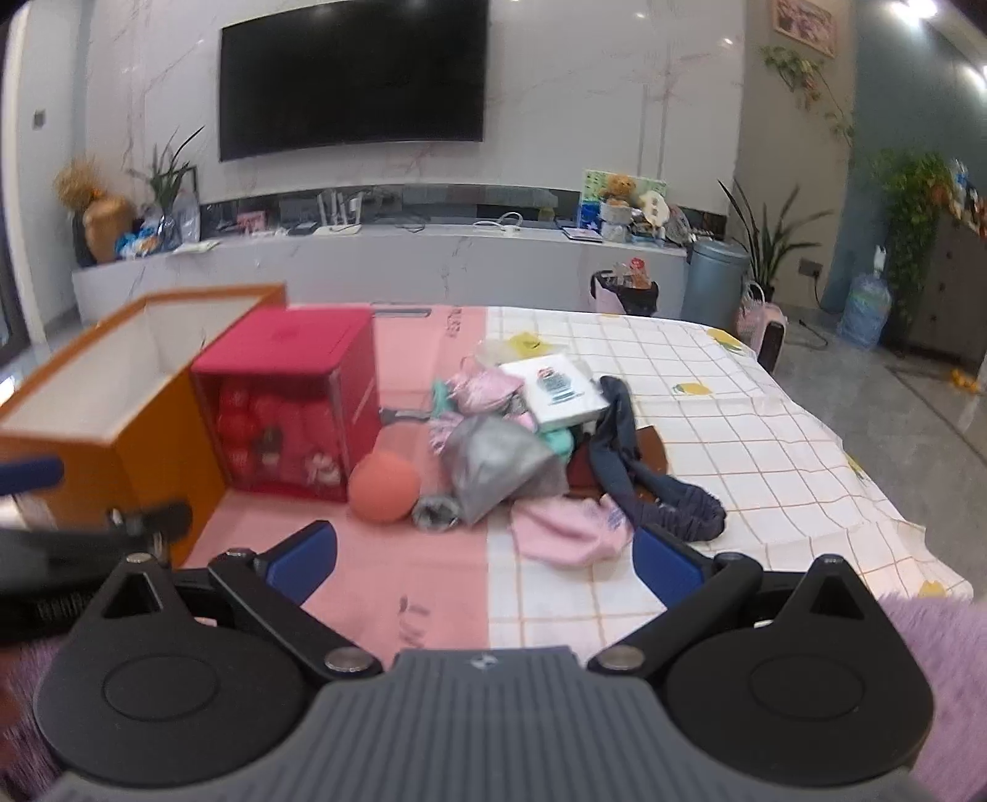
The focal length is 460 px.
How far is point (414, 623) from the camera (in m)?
0.256
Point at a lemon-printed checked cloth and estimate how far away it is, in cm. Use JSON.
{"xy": [796, 500], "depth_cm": 34.6}
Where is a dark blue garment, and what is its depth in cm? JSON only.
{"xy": [683, 511], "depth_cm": 32.9}
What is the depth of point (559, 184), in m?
1.771
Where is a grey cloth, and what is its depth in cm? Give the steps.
Location: (495, 461)
Edge pixels: (450, 477), (546, 445)
Span in pixels = sqrt((546 - 450)^2 + (477 - 445)^2) = 101 px
Physical span: about 7.2 cm
Distance from the camera = focal length * physical span / span in pixels = 460 * 7.2 / 101 = 32.8 cm
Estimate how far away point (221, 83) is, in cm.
135.7
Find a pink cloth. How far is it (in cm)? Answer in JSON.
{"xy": [567, 533], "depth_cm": 30.0}
